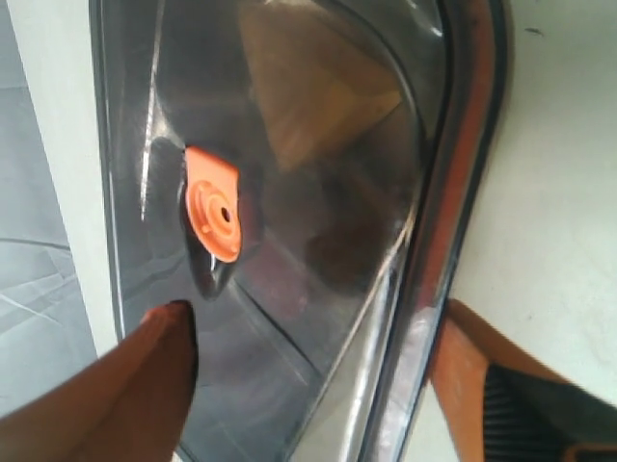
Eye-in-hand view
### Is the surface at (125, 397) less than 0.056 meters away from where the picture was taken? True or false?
False

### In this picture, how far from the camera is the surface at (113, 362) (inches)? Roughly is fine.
Roughly 3 inches from the viewpoint.

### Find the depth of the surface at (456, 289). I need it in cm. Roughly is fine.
Roughly 18 centimeters from the viewpoint.

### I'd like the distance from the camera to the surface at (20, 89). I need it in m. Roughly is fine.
Roughly 0.58 meters.

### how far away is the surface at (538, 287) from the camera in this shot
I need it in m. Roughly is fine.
The camera is 0.16 meters from the surface at (538, 287).

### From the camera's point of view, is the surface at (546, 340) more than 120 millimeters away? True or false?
True

